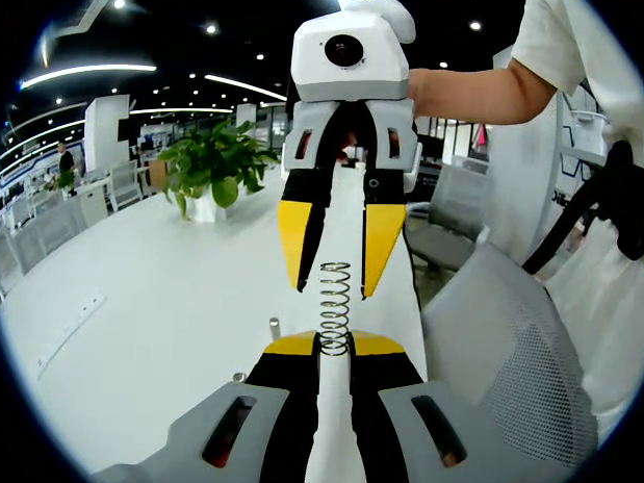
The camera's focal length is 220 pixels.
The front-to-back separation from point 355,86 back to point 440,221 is 135.3 centimetres.
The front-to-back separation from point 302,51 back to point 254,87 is 461.5 centimetres.
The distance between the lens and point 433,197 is 145.5 centimetres.
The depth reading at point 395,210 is 10.4 centimetres.
